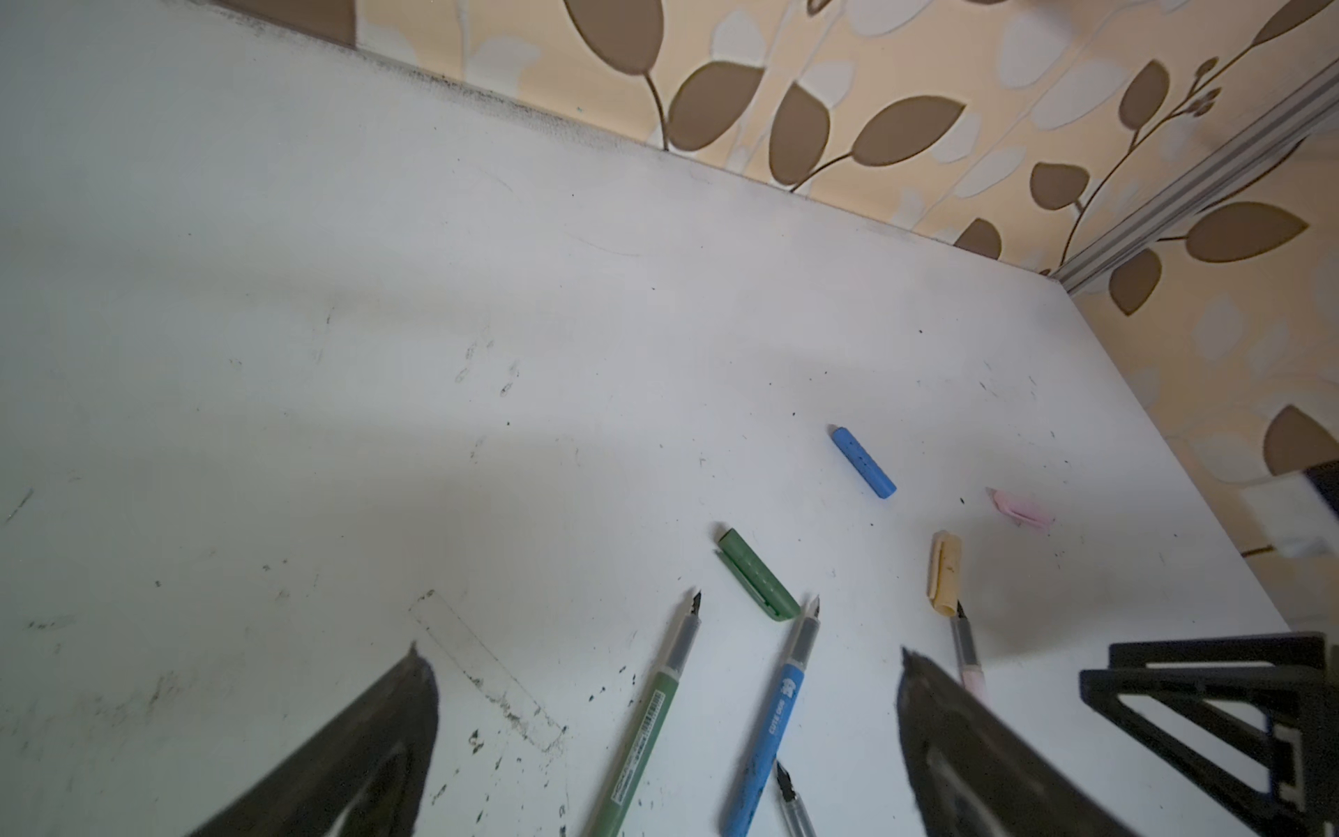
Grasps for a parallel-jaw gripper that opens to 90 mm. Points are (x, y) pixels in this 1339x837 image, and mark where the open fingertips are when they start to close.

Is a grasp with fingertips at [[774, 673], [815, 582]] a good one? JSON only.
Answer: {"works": false, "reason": "slips"}

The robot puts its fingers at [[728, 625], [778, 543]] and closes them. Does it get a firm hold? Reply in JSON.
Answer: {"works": true}

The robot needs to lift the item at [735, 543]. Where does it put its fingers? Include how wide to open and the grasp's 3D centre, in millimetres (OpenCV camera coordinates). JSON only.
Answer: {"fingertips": [[736, 603], [769, 557]], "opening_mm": 37, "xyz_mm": [49, 89, 273]}

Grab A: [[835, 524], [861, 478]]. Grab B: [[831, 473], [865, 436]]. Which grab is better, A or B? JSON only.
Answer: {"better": "B", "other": "misses"}

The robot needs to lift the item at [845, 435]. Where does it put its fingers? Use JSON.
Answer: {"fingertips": [[839, 477], [870, 446]]}

